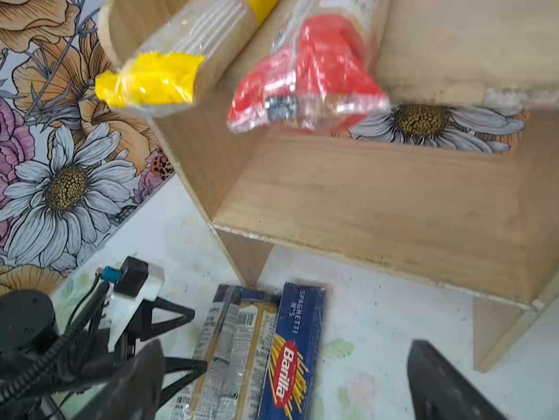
So to get the yellow-ended pack to the shelf board near x=410, y=210, are we moving it closer to the camera or farther from the camera?

farther

For the yellow-ended pack to end up at the shelf board near x=410, y=210, does it shift right or left?

right

To get the yellow-ended pack to the shelf board near x=410, y=210, which way does it have to go in the frame: down or up?

down

